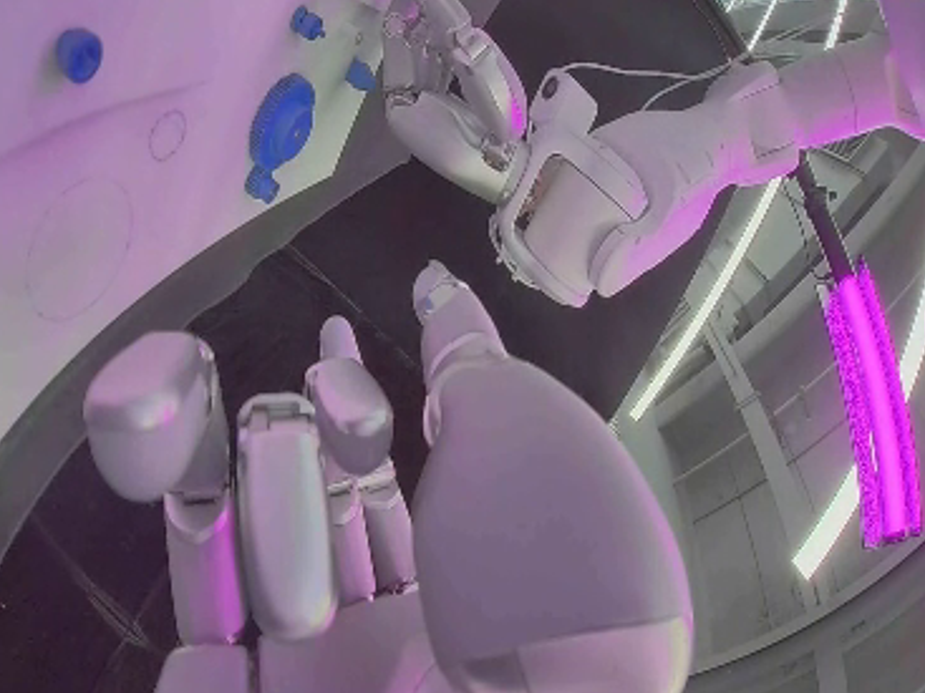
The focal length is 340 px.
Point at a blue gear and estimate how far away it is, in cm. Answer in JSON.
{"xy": [283, 119], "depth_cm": 19.2}
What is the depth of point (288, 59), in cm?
17.3
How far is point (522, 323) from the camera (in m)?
1.135
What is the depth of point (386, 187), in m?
0.944
